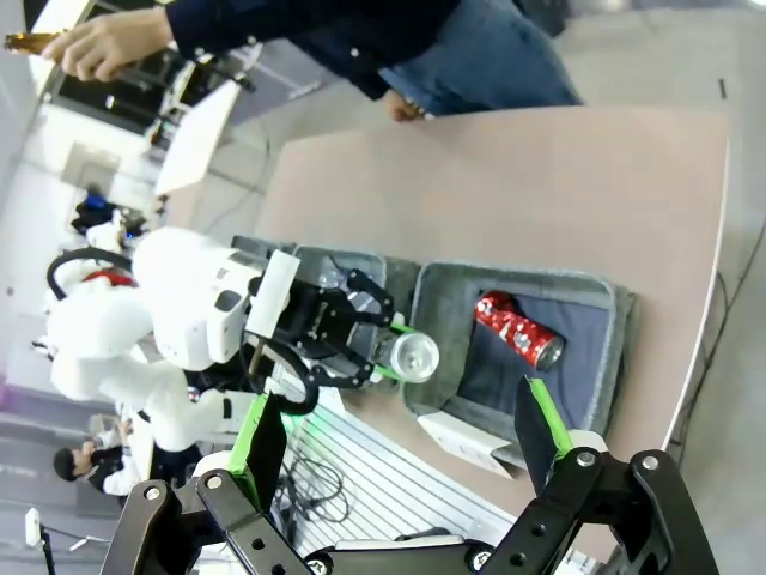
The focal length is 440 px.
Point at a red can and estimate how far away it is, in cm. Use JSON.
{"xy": [518, 332], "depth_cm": 54.0}
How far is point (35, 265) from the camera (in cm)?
444.7
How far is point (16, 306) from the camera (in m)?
4.295
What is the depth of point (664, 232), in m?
0.464
